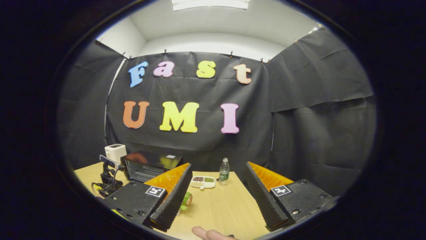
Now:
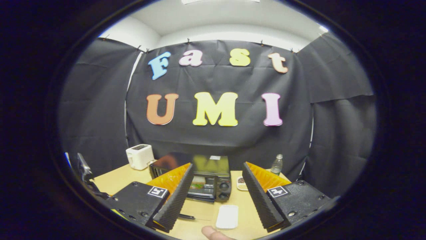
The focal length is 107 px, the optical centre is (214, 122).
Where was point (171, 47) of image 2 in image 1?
[149, 57]
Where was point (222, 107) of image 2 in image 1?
[184, 115]
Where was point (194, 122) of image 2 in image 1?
[160, 128]
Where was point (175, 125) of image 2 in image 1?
[145, 129]
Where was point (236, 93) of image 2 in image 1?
[198, 103]
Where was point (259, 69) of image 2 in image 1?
[222, 81]
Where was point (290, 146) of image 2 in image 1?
[249, 152]
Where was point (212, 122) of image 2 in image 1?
[175, 128]
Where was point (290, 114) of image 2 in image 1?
[248, 122]
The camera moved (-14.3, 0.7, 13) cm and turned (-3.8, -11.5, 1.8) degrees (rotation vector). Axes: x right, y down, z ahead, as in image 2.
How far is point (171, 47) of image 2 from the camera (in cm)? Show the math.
Match in image 1: (149, 57)
Lens distortion: too large to triangulate
Estimated depth ≈ 84.4 cm
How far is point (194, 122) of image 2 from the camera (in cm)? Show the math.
Match in image 1: (160, 128)
Lens distortion: too large to triangulate
Estimated depth ≈ 84.6 cm
